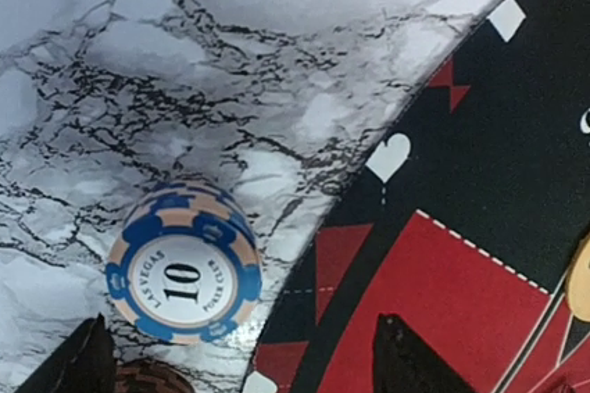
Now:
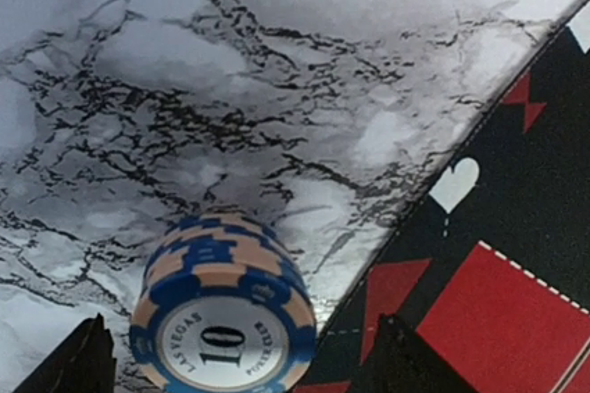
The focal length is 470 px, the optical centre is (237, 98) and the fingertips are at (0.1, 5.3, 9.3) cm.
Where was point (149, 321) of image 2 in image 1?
[122, 258]
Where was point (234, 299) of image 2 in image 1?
[190, 238]
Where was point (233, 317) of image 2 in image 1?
[191, 255]
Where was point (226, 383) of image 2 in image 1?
[187, 320]
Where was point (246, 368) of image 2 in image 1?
[203, 304]
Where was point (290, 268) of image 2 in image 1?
[241, 220]
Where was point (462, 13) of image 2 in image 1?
[389, 10]
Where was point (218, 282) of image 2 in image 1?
[177, 222]
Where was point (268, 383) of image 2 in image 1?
[222, 320]
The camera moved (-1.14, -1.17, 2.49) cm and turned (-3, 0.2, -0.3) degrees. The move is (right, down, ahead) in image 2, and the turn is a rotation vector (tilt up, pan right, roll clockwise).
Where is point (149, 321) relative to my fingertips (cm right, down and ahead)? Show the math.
Same point in image 1: (122, 258)
Lens distortion: too large to triangulate
Depth ≈ 8.8 cm
Right of the camera ≈ -1.8 cm
Down from the camera ≈ 4.6 cm
From the fingertips = (right, down, depth) - fingertips = (-1.8, 4.6, 8.8) - (0.1, 5.3, 9.3) = (-1.9, -0.7, -0.5) cm
Is that point where the fingertips would close? yes
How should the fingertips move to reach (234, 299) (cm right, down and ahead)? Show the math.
Same point in image 1: (190, 238)
Lens distortion: too large to triangulate
Depth ≈ 8.7 cm
Right of the camera ≈ -0.1 cm
Down from the camera ≈ 4.0 cm
From the fingertips = (right, down, depth) - fingertips = (-0.1, 4.0, 8.7) - (0.1, 5.3, 9.3) = (-0.2, -1.3, -0.6) cm
Is that point where the fingertips would close? maybe
